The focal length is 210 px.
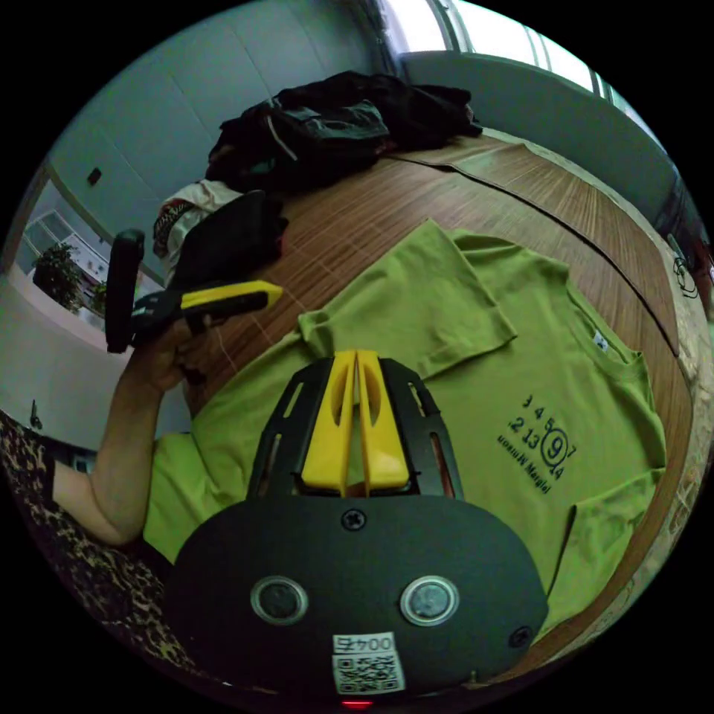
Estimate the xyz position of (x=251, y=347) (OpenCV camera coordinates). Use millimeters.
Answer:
(-157, -23, 275)

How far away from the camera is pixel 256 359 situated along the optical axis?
0.247 m

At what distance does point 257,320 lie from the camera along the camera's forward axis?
29.1 cm

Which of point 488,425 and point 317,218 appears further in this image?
point 317,218

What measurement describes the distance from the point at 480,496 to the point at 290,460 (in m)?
0.190

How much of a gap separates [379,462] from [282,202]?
0.628 metres

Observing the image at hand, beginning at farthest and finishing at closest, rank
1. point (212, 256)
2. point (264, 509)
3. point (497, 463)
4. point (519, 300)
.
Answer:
1. point (212, 256)
2. point (519, 300)
3. point (497, 463)
4. point (264, 509)

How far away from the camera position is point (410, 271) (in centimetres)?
25.3

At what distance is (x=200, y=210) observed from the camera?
411 mm

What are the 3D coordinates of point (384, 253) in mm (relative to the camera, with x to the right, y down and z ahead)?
(37, -164, 281)

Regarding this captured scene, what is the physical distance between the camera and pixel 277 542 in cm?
3.8

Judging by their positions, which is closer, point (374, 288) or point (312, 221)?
point (374, 288)

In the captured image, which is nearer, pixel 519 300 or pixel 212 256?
pixel 519 300

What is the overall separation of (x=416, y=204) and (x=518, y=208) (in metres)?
0.211

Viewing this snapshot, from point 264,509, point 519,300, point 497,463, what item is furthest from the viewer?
point 519,300

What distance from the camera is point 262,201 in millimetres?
338

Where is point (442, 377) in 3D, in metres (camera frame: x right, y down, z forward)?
(0.085, 0.014, 0.204)

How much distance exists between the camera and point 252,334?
0.932 feet

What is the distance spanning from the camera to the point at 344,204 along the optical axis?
358 mm

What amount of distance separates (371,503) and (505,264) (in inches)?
12.54

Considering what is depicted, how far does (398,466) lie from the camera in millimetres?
63

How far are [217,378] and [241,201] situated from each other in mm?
418

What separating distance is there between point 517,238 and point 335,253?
0.999ft
